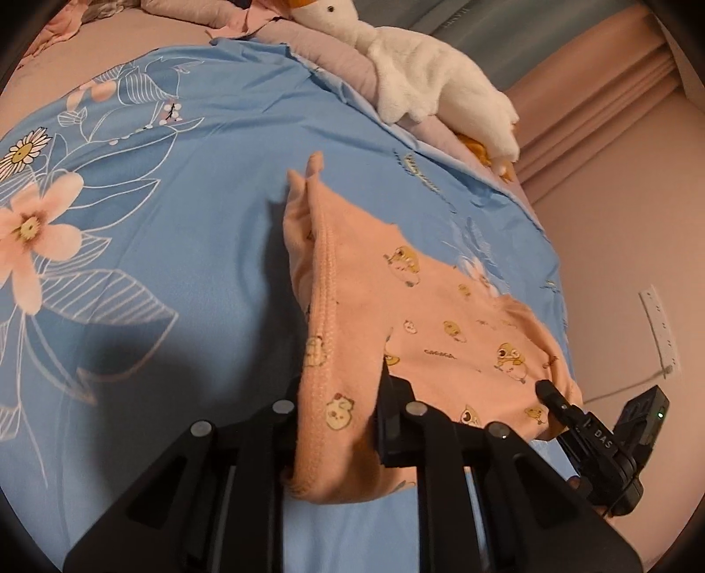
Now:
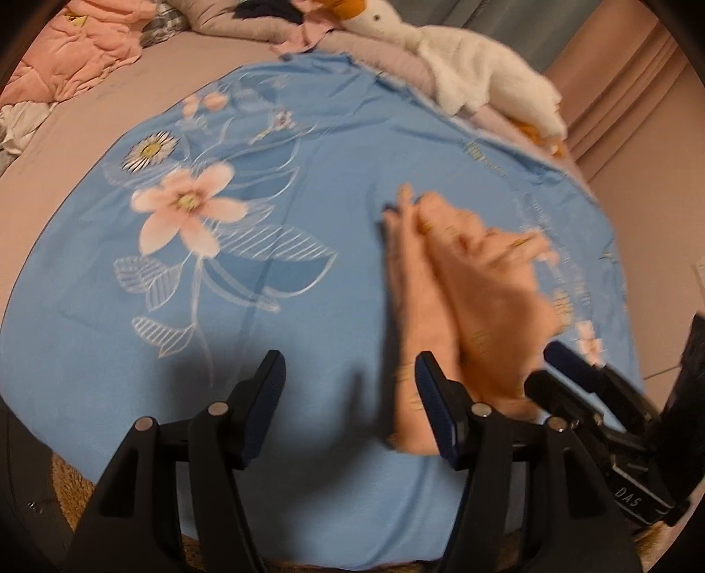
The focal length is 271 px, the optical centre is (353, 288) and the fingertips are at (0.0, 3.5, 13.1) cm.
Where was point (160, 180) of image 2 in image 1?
[11, 198]
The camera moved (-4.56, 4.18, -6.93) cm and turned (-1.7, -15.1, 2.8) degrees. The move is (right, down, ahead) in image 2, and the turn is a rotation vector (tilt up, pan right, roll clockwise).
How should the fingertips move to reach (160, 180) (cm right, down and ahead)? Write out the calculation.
In image 1: (11, 198)
Lens distortion: too large to triangulate
Depth: about 18.1 cm
Right of the camera: about -17.1 cm
Down from the camera: about -9.6 cm
Offset = (right, down, depth) - fingertips = (-17.1, -9.6, 18.1) - (0.0, 3.5, 13.1) = (-17.1, -13.1, 5.0) cm
If I closed now, would that point be between the fingertips? no
